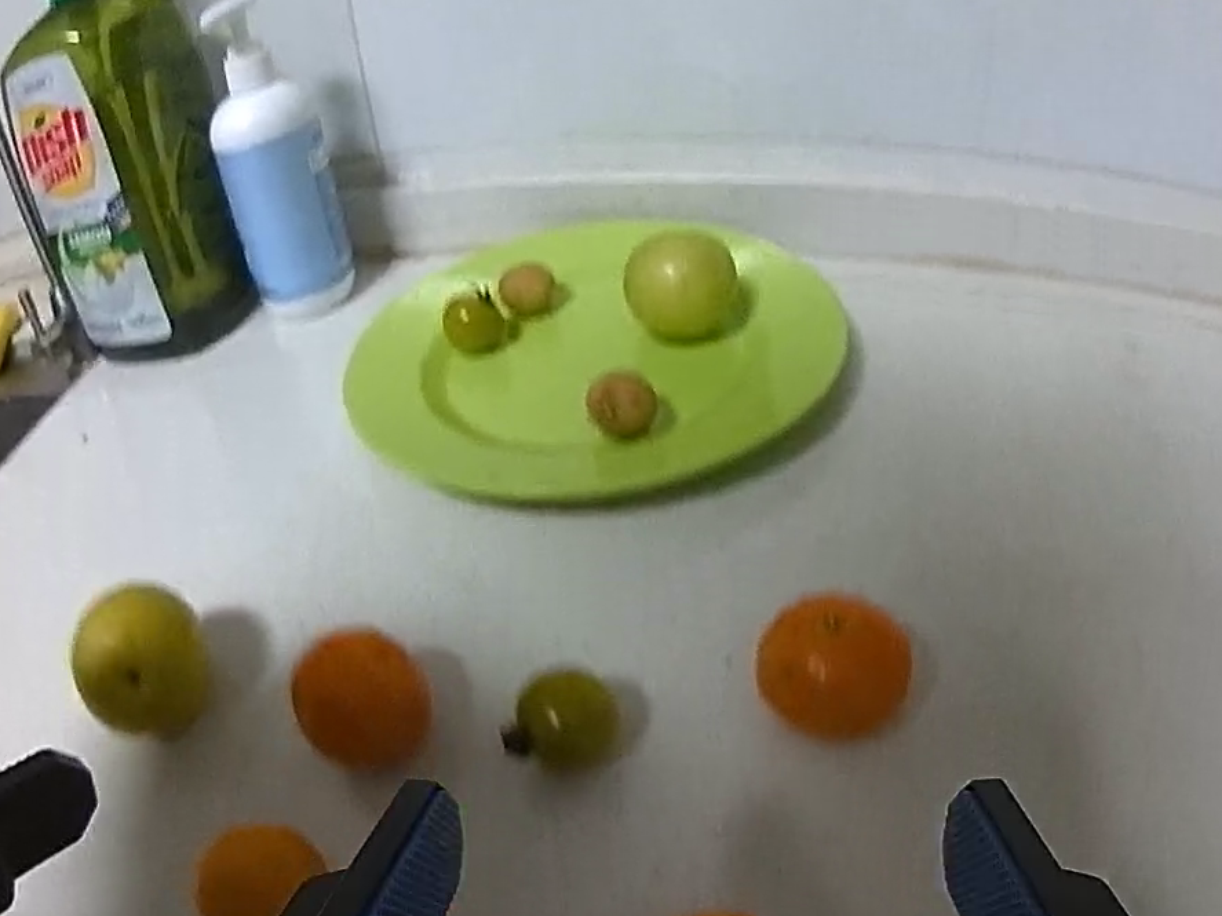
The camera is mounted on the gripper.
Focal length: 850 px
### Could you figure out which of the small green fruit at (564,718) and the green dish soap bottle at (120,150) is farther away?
green dish soap bottle

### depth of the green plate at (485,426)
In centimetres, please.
33.6

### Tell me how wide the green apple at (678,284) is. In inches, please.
2.0

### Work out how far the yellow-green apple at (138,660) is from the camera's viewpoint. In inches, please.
8.5

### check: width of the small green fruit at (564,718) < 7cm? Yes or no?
yes

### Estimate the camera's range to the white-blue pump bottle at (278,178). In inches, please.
14.2

